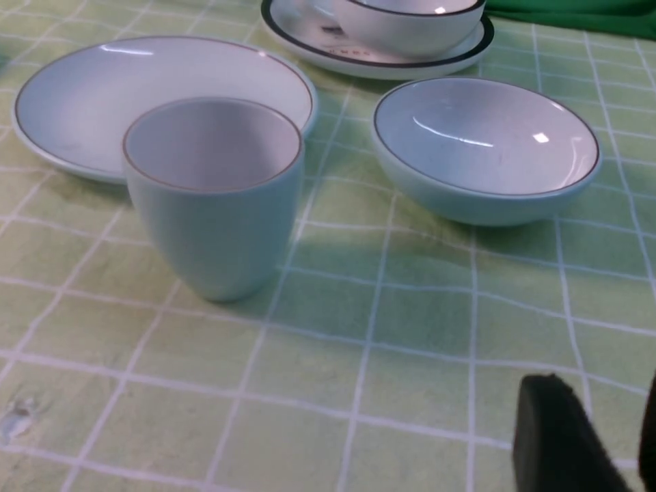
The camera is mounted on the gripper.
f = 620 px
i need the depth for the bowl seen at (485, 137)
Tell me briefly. 394 millimeters.
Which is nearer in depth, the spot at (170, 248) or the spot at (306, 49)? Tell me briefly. The spot at (170, 248), it seems.
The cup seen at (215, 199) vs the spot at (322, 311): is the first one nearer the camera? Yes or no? Yes
